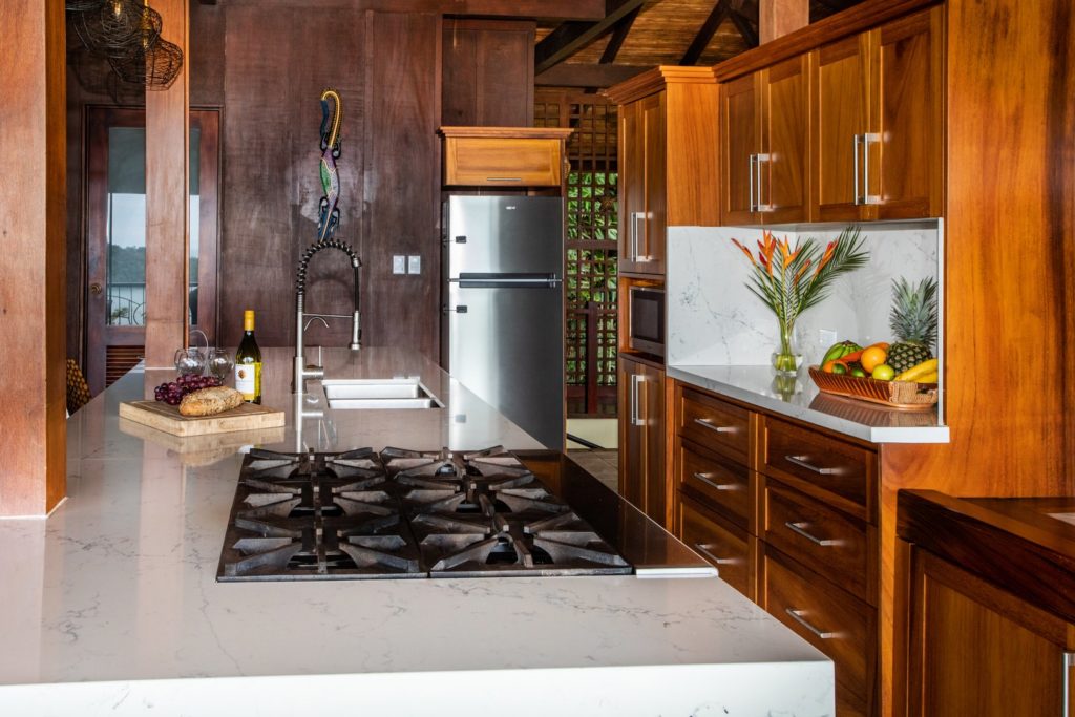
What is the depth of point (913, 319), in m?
3.36
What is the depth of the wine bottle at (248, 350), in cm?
283.8
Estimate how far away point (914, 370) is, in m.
2.88
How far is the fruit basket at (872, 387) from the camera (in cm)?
288.5
